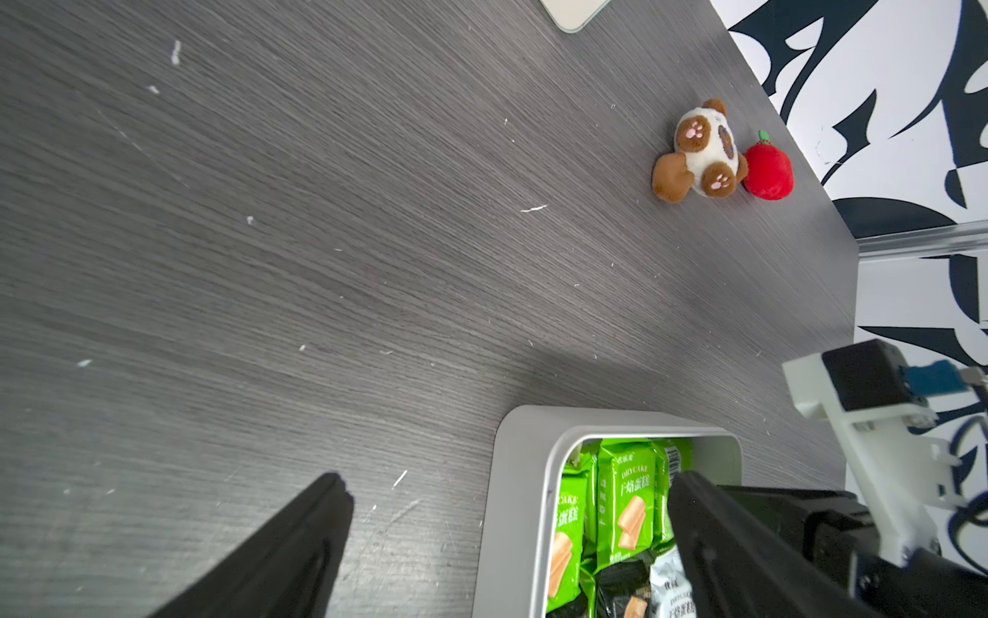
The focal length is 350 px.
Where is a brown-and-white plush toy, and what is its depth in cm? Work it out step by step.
Pixel: (708, 166)
Endpoints: (678, 122), (708, 196)
Apparent span = sqrt((708 - 678)**2 + (196 - 122)**2) = 80 px
Physical span ~ 6.7 cm
Depth = focal length * physical span / apparent span = 350 * 6.7 / 80 = 29.3 cm
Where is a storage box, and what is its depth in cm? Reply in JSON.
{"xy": [533, 492], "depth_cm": 17.5}
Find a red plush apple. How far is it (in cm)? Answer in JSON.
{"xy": [770, 181], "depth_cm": 38.5}
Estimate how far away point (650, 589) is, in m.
0.232
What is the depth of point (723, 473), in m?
0.263
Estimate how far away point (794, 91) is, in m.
0.492
